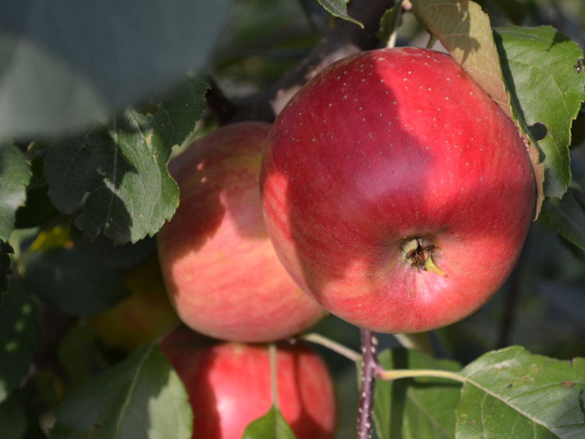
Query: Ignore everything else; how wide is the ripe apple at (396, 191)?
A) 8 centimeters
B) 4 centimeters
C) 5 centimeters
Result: A
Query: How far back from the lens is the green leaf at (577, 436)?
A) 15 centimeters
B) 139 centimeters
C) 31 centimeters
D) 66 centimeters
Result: C
